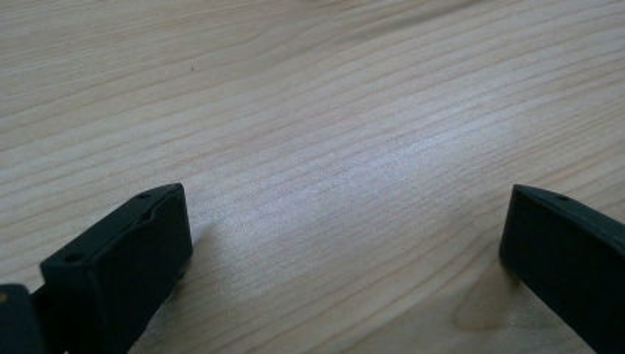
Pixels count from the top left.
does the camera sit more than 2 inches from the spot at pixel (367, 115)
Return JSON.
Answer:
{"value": true}
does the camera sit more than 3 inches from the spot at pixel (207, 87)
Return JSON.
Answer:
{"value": true}
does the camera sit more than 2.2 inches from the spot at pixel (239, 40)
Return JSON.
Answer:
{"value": true}
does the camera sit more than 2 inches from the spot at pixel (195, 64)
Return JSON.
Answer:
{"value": true}
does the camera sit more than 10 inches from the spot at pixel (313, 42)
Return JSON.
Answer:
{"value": false}
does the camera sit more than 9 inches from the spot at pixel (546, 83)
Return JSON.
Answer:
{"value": false}
